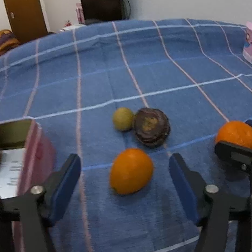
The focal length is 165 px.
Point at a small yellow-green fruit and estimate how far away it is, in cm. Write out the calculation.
Location: (123, 118)
Edge pixels: (120, 131), (125, 107)
Size in the image = √((125 − 120)² + (131 − 107)²) = 25 px
Actual size ≈ 2.7 cm
Depth = focal length × actual size / size in the image = 165 × 2.7 / 25 = 17.8 cm
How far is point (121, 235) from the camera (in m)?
0.104
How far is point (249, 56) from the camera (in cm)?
28.6
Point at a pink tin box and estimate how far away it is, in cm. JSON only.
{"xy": [32, 159], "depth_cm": 12.0}
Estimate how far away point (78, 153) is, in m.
0.165
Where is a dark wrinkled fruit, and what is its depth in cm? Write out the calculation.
Location: (152, 126)
Edge pixels: (149, 147), (153, 108)
Size in the image = √((153 − 149)² + (147 − 108)²) = 39 px
Actual size ≈ 4.0 cm
Depth = focal length × actual size / size in the image = 165 × 4.0 / 39 = 16.9 cm
